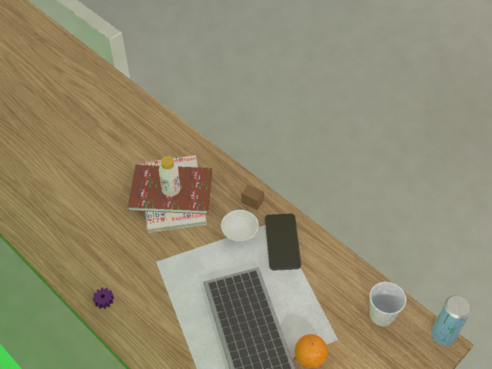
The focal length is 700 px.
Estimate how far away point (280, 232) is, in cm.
165.5
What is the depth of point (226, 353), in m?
1.467
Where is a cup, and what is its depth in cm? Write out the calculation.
Position in the image: (386, 303)
Opposite edges: (388, 282), (388, 324)
Size in pixels = 324 − 282 = 42 px
True size ≈ 8.9 cm
Distance from the camera = focal length × true size / size in pixels = 700 × 8.9 / 42 = 148.3 cm
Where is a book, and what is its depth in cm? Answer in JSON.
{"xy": [181, 202], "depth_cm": 168.1}
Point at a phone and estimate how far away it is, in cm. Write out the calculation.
Position in the image: (282, 242)
Opposite edges: (267, 243), (297, 240)
Size in pixels = √((297 − 267)² + (243 − 240)²) = 30 px
True size ≈ 7.2 cm
Distance from the camera = focal length × true size / size in pixels = 700 × 7.2 / 30 = 168.0 cm
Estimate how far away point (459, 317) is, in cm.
138.9
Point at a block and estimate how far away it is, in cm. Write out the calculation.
Position in the image: (252, 197)
Opposite edges: (242, 192), (262, 201)
Size in pixels = √((262 − 242)² + (201 − 192)²) = 22 px
True size ≈ 5.3 cm
Distance from the camera = focal length × true size / size in pixels = 700 × 5.3 / 22 = 168.6 cm
